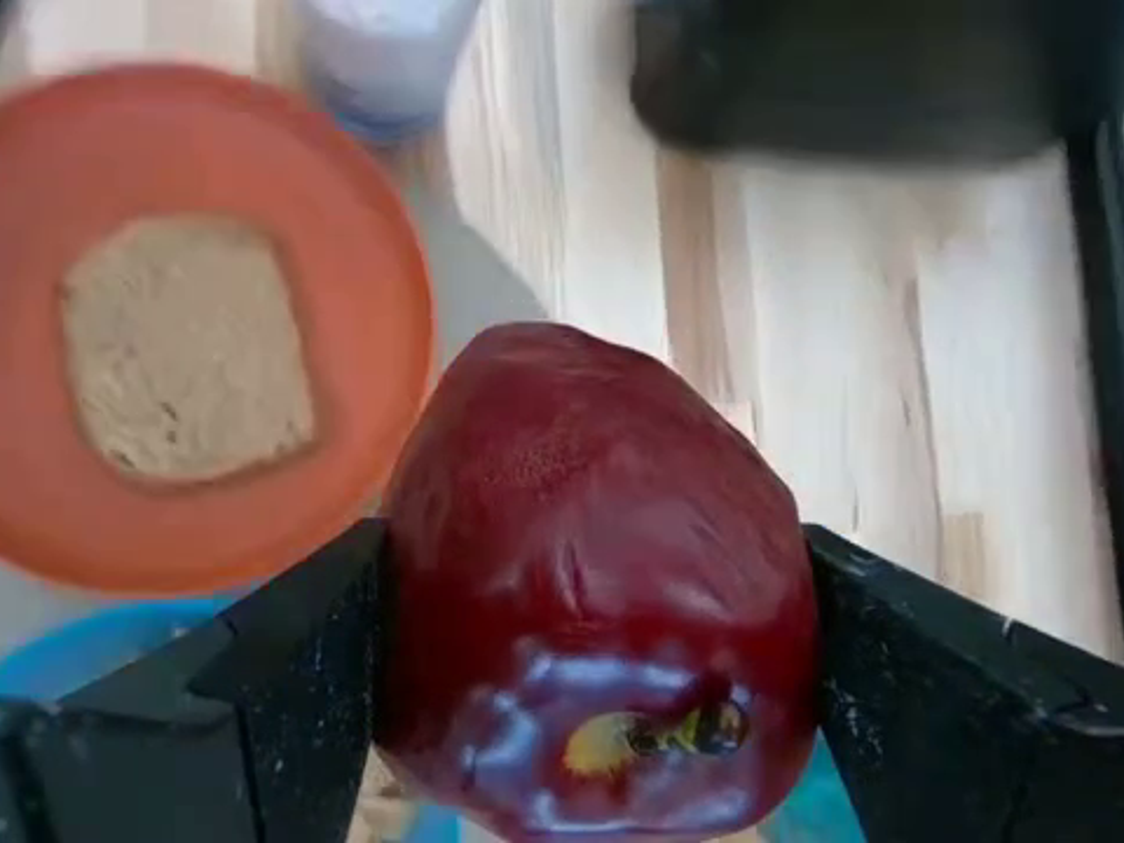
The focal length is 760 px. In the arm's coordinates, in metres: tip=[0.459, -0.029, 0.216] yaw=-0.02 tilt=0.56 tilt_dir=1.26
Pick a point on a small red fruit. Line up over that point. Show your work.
Small red fruit: at (581, 584)
Where the gripper would land: (598, 556)
Error right in the picture ≈ -0.011 m
Error up in the picture ≈ -0.003 m
Picture right, in the arm's axes = (cos(yaw), sin(yaw)) = (cos(-0.02), sin(-0.02)) = (1.000, -0.020)
Picture up, in the arm's axes = (-sin(yaw), cos(yaw)) = (0.020, 1.000)
Move = error right * picture right + error up * picture up = -0.011 * (1.000, -0.020) + (-0.003) * (0.020, 1.000) = (-0.011, -0.003) m
New position = tip + move = (0.459, -0.029) + (-0.011, -0.003) = (0.448, -0.032) m
Length of the move = sqrt((-0.011)^2 + (-0.003)^2) = 0.011 m
Already lined up (within 0.02 m)? 0.011 < 0.02, so yes
